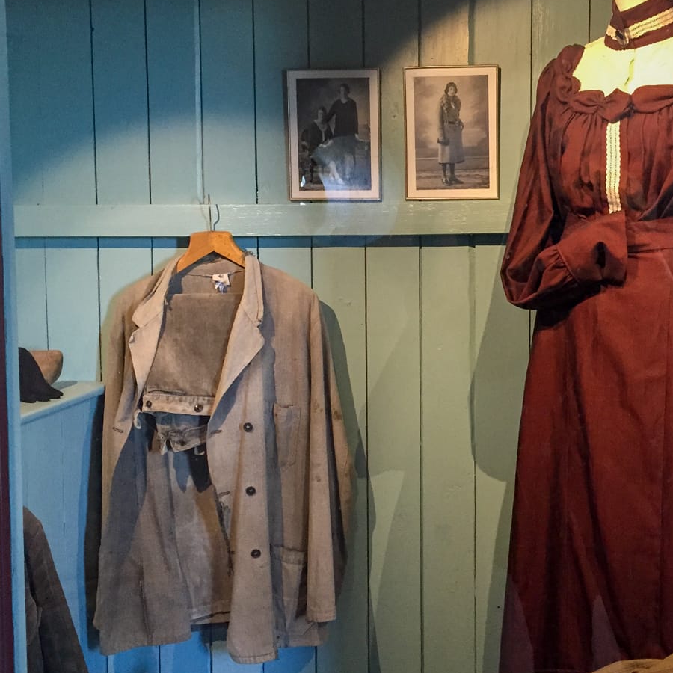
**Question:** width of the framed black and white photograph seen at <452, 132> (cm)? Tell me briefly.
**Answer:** That'd be about 17 cm.

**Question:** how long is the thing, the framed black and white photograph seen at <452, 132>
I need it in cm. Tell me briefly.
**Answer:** It comes to about 25 cm.

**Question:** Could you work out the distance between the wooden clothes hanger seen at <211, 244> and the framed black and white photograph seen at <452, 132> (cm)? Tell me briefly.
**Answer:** About 50 cm, straight-line.

